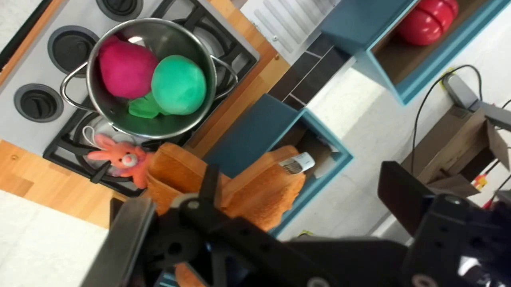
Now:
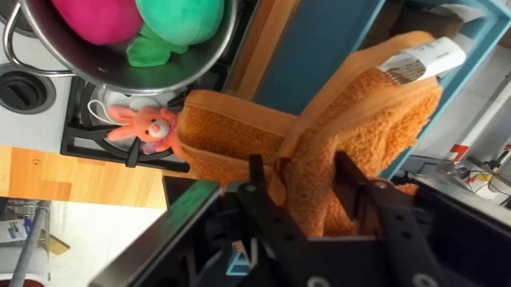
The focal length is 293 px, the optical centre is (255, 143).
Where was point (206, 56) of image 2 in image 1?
[183, 124]
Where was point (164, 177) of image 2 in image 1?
[113, 198]
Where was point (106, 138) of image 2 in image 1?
[85, 156]
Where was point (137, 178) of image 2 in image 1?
[90, 193]
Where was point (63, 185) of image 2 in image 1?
[26, 182]
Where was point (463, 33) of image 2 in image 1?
[332, 157]
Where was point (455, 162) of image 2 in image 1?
hidden
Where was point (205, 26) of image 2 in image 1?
[189, 108]
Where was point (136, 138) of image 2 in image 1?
[108, 161]
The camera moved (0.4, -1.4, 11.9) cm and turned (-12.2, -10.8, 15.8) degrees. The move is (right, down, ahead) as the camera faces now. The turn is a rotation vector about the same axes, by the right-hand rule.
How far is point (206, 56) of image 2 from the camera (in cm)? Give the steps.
Same point in image 1: (183, 124)
Lens distortion: small
Without the rotation = (183, 124) rotated by (12.2, 10.8, -15.8) degrees = (227, 75)
Disparity in x = 227 - 206 = 21 px
Pixels from centre = 227 - 255 = -28 px
Depth = (focal length * move right - pixels from centre * move ahead) / disparity = (293 * 0.4 - (-28) * 11.9) / 21 = (117.2 - (-333.2)) / 21 = 450.4 / 21 = 21.4 cm
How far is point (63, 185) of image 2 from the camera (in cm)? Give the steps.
Same point in image 1: (26, 182)
Lens distortion: small
Without the rotation = (26, 182) rotated by (12.2, 10.8, -15.8) degrees = (116, 165)
Disparity in x = 116 - 63 = 53 px
Pixels from centre = 116 - 255 = -139 px
Depth = (focal length * move right - pixels from centre * move ahead) / disparity = (293 * 0.4 - (-139) * 11.9) / 53 = (117.2 - (-1654.1)) / 53 = 1771.3 / 53 = 33.4 cm
